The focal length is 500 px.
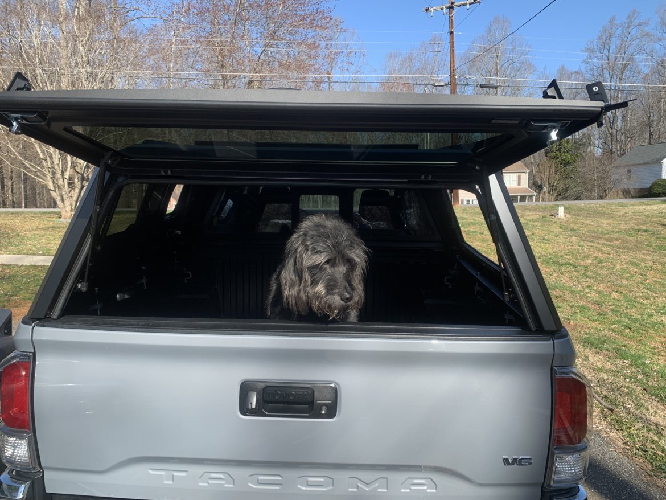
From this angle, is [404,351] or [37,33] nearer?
[404,351]

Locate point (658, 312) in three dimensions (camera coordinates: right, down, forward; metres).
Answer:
(5.16, 0.98, 7.99)

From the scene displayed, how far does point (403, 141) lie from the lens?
7.85 ft

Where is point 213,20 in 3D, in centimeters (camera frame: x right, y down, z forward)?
(-483, -929, 2013)

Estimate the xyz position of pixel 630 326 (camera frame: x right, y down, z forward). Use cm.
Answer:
(425, 109, 722)

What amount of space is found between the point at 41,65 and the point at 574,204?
24.0m

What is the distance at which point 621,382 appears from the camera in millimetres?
5224

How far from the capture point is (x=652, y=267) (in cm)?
1125

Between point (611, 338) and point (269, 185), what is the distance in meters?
5.74

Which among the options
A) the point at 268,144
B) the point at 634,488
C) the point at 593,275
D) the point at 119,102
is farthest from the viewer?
the point at 593,275

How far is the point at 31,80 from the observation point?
14.5m

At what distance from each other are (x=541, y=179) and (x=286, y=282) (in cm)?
3838

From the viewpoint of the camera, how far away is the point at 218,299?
3.99m

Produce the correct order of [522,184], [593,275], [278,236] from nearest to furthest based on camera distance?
[278,236] < [593,275] < [522,184]

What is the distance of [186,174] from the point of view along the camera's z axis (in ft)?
8.91

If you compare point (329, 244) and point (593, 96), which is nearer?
point (593, 96)

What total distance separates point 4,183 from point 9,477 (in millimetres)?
39586

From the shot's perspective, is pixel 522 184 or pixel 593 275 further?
pixel 522 184

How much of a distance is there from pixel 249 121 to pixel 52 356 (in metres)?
1.12

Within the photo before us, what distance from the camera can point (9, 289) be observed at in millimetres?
8282

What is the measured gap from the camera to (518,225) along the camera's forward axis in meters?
2.13

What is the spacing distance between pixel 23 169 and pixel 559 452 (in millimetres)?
19114

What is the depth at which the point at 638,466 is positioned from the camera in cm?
382
